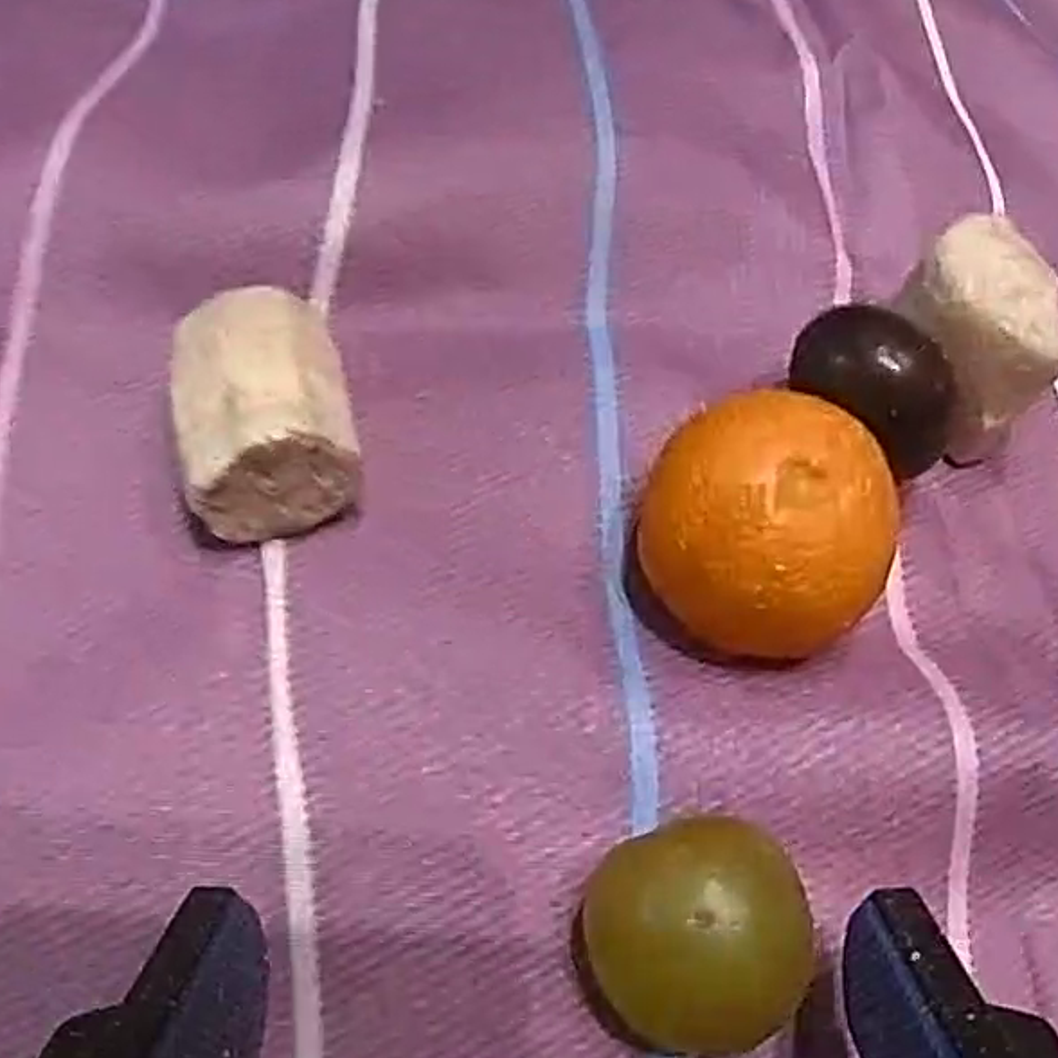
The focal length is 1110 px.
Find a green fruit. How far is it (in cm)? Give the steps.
Pixel: (697, 932)
Edges: (580, 973), (808, 907)
Apparent size = √((808 - 580)² + (973 - 907)²) = 237 px
Actual size ≈ 2.6 cm
Depth = focal length · actual size / apparent size = 1110 · 2.6 / 237 = 12.2 cm
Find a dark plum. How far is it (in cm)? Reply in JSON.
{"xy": [871, 384], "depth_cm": 14.7}
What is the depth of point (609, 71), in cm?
18.4
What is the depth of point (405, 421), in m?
0.155
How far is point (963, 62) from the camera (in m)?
0.213
